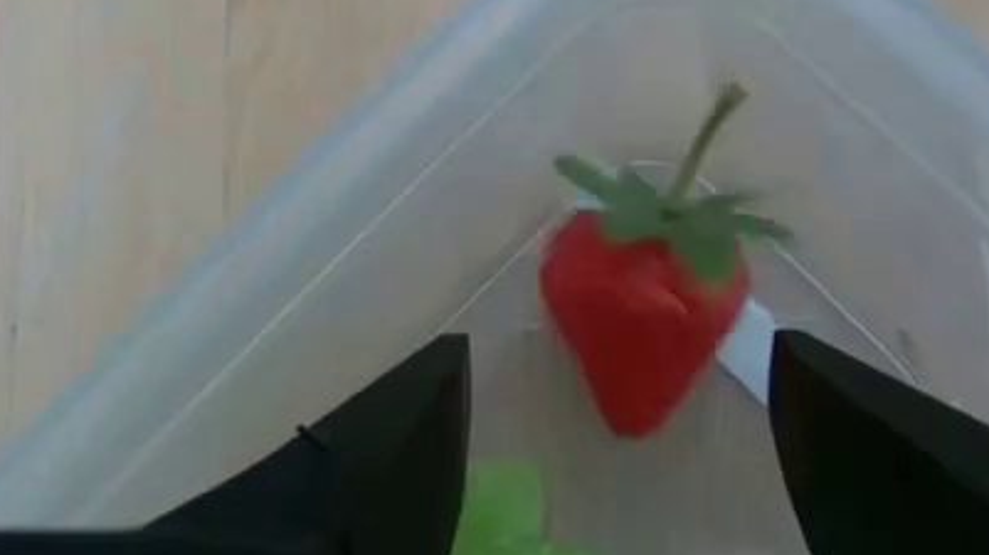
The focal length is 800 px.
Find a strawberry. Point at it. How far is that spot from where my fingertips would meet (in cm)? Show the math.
Where the fingertips would meet: at (618, 365), depth ≈ 10.9 cm
Strawberry: at (644, 277), depth ≈ 12.2 cm
Ahead = object depth - fingertip depth = 12.2 - 10.9 = 1.3 cm
Right of the fingertips ≈ 0.5 cm
Down from the fingertips ≈ -1.1 cm
Straight-line distance = √(ahead² + right² + down²) = √(1.3² + 0.5² + (-1.1)²) = 1.8 cm
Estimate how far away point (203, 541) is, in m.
0.040
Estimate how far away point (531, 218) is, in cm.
14.8
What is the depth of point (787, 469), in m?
0.097
